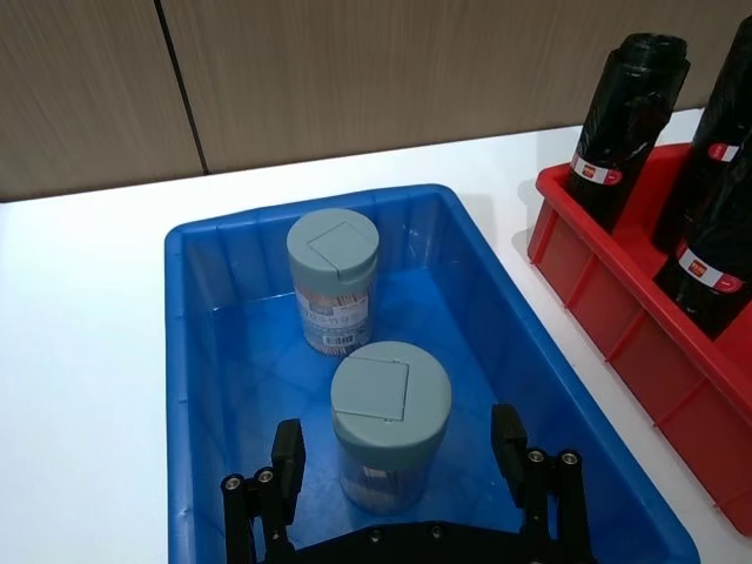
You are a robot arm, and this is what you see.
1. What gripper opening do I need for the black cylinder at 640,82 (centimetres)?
3.9 cm
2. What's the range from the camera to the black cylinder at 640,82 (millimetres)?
239 mm
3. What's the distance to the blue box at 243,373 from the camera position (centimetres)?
27.2 cm
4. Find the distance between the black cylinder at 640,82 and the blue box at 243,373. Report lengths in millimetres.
270 mm
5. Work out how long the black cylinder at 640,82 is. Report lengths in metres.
0.104 m
